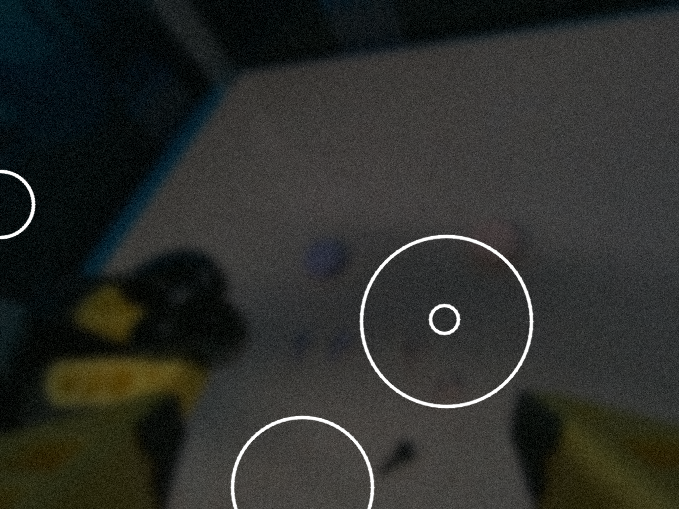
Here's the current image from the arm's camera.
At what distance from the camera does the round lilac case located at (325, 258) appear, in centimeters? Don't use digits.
Forty-eight centimetres.

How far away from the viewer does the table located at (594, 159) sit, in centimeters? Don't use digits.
Forty-two centimetres.

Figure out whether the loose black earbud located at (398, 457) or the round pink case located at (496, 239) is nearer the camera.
The loose black earbud.

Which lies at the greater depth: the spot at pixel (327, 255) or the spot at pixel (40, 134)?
The spot at pixel (40, 134).

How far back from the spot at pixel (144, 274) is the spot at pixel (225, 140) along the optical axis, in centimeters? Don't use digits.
Fifty-nine centimetres.

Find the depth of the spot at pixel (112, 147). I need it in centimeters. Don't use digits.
Seventy-seven centimetres.

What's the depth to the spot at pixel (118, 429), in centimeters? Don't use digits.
Seven centimetres.

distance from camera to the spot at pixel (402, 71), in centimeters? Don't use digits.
Sixty-four centimetres.

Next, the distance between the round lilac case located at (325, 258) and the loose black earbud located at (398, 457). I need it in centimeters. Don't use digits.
Twenty-two centimetres.

